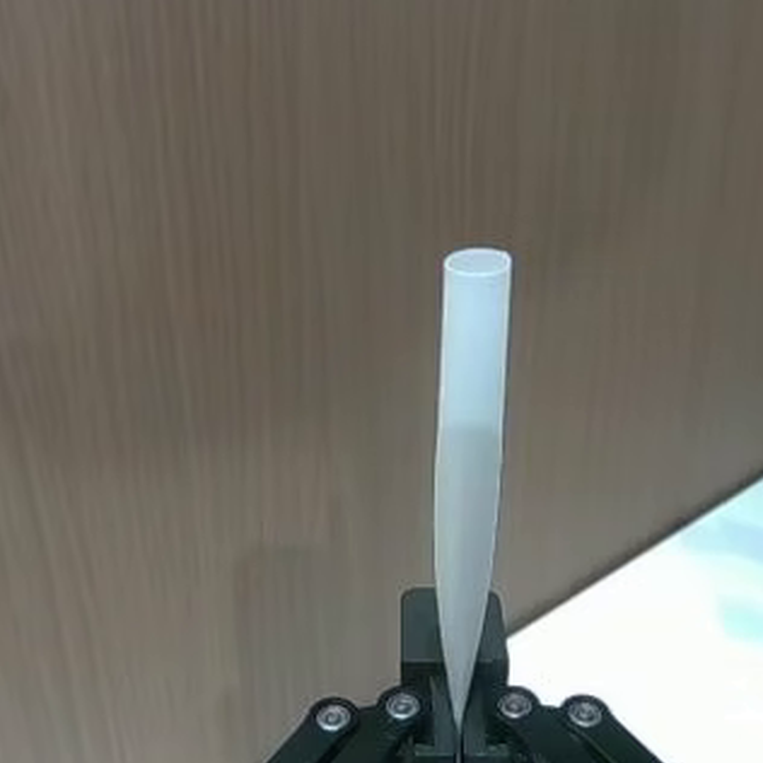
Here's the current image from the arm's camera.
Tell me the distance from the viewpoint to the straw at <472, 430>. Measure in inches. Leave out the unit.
6
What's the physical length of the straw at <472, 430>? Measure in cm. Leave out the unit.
7
